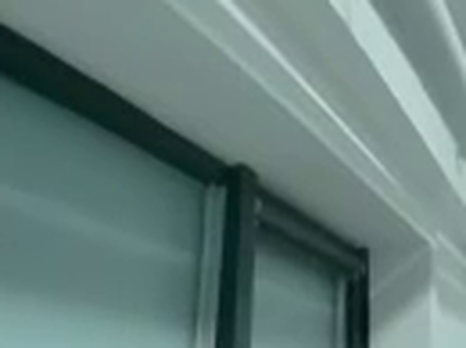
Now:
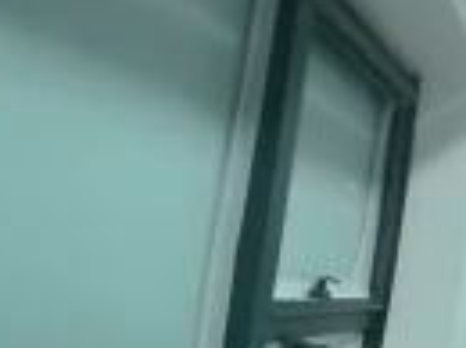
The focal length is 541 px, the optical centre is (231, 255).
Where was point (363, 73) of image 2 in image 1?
[312, 259]
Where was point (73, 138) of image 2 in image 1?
out of view
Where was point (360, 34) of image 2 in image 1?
[303, 228]
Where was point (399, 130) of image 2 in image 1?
[355, 301]
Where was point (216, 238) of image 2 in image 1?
out of view
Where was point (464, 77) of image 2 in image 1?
[407, 243]
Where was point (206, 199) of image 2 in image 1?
out of view
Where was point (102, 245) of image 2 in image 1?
out of view
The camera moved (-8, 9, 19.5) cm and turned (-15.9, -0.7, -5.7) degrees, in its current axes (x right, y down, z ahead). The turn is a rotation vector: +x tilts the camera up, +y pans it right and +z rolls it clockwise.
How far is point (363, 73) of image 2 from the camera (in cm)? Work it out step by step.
Same point in image 1: (312, 259)
Lens distortion: too large to triangulate
Depth ≈ 162.8 cm
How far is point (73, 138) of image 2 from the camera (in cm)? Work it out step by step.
Same point in image 1: out of view, so can't triangulate
Depth ≈ 82.6 cm
